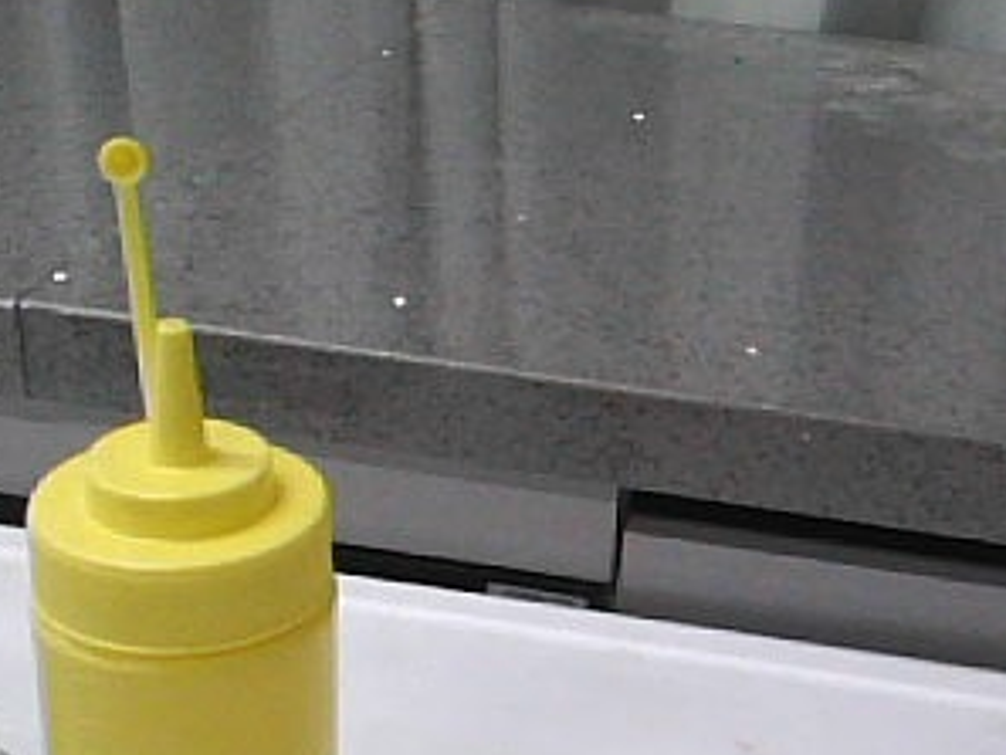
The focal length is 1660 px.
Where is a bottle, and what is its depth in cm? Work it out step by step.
Pixel: (187, 529)
Opposite edges: (40, 650), (334, 638)
Apparent size = sqrt((334 - 40)**2 + (650 - 638)**2) = 294 px
True size ~ 5.8 cm
Depth = focal length * true size / apparent size = 1660 * 5.8 / 294 = 32.7 cm
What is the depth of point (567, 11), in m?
1.116
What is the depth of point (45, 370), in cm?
61.1
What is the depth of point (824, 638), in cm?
62.5
